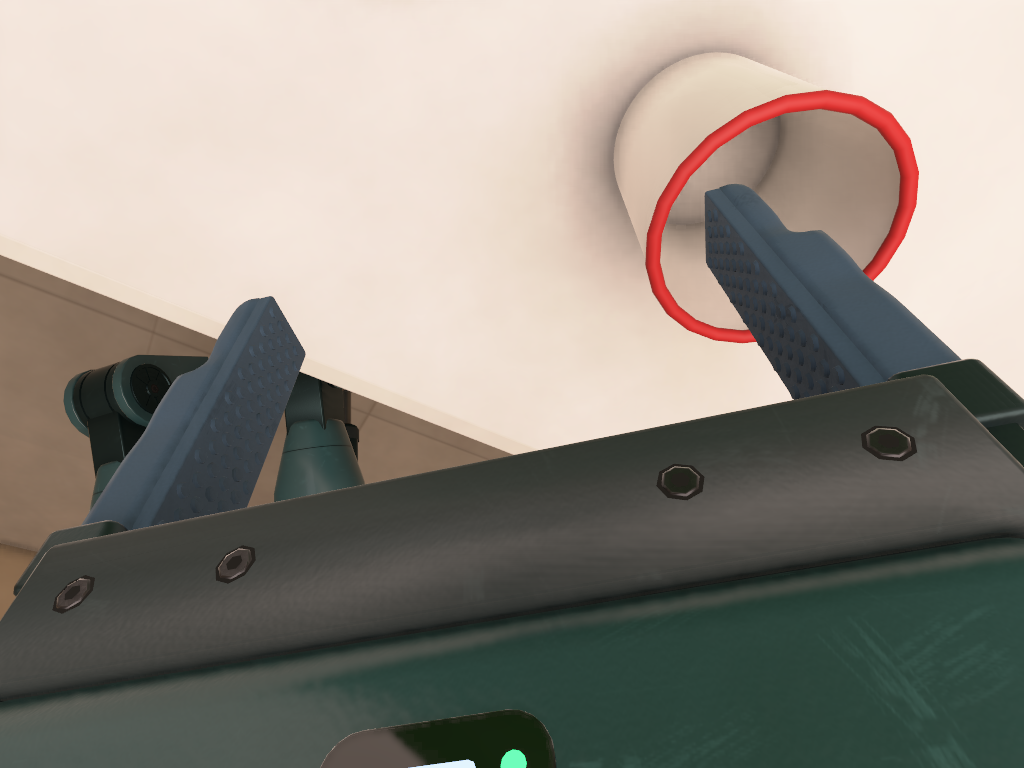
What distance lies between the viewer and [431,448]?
153.0 cm

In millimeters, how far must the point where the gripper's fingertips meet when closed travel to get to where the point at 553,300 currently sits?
223

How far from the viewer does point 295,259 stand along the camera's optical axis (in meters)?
0.343

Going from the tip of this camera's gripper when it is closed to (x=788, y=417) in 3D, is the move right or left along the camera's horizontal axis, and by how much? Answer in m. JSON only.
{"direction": "right", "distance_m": 0.036}

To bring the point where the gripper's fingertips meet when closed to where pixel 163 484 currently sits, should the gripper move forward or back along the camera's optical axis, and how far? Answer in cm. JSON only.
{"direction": "back", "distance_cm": 4.9}

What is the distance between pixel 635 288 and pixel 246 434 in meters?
0.286

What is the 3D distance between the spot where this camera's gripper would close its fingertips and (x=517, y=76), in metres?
0.185

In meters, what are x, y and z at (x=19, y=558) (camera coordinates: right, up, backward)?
(-1.452, -0.515, -1.697)

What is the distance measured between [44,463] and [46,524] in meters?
0.279

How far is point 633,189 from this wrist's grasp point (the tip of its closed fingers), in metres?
0.138

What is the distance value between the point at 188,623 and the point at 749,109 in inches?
8.42

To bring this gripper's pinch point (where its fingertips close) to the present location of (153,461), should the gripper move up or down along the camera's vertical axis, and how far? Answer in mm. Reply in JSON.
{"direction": "down", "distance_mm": 42}

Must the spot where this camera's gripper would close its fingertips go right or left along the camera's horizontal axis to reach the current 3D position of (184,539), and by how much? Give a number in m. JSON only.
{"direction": "left", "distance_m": 0.034}

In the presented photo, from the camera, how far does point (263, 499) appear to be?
1.629m

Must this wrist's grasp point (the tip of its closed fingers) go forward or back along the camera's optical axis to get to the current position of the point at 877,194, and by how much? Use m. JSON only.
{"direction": "forward", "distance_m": 0.085}

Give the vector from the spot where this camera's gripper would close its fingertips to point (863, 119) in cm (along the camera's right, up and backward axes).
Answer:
(12.8, 6.4, -4.9)

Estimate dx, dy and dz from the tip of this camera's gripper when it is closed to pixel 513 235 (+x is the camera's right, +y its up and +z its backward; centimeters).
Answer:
(0.7, 6.0, -18.9)

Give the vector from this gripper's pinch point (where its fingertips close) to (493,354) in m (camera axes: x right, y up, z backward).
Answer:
(-0.007, -0.007, -0.245)

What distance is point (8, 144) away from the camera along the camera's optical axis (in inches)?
11.59

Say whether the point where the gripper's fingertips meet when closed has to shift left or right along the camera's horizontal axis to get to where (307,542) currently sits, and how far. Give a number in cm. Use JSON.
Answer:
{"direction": "left", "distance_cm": 1.7}
